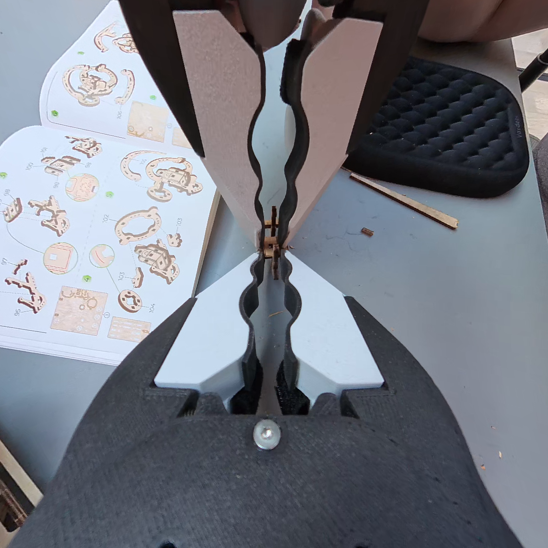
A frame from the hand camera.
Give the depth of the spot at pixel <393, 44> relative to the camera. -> 0.078m.
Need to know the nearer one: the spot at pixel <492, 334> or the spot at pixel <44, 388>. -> The spot at pixel <44, 388>.
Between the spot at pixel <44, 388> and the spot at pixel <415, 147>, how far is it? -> 0.301m.
